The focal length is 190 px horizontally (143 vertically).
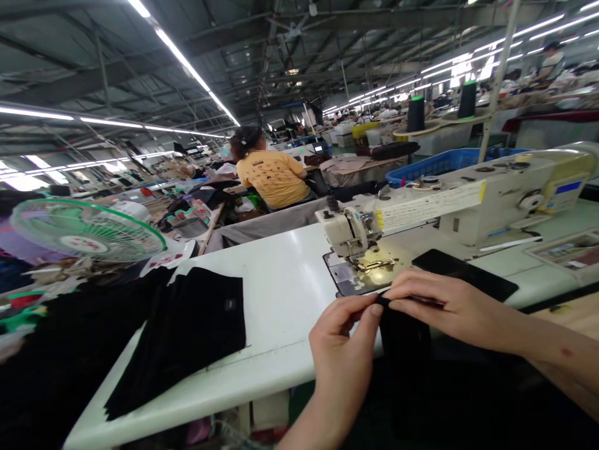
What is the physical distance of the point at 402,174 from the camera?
1.171 meters

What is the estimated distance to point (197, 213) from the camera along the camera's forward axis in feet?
4.071

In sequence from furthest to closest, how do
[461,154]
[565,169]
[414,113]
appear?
[461,154]
[414,113]
[565,169]

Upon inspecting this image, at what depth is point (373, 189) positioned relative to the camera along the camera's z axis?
108.7cm

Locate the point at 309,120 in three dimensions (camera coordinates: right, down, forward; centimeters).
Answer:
(11.8, -141.1, 197.2)

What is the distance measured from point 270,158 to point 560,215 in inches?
55.49

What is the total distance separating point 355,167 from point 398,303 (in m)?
1.421

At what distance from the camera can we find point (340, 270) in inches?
18.80

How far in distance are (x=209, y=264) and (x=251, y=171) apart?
102.0 cm

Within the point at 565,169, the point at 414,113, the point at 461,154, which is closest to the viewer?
the point at 565,169

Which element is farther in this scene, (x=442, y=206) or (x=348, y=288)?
(x=348, y=288)

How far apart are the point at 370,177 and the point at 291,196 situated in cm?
67.4

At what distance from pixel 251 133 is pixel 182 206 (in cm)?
93.1

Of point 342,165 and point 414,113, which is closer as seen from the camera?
point 414,113

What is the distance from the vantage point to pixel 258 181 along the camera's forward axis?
1487 millimetres

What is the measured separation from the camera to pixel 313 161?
186.3 centimetres

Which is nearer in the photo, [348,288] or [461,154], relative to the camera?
[348,288]

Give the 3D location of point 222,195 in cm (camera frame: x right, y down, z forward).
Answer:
(-58.8, -30.7, 162.8)

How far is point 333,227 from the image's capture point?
33.2 centimetres

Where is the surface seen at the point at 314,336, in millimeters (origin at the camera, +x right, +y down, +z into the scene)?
(17, 155, 205)

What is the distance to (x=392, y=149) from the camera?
1.479 m

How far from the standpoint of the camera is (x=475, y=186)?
12.05 inches

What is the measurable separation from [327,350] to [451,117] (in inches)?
31.53
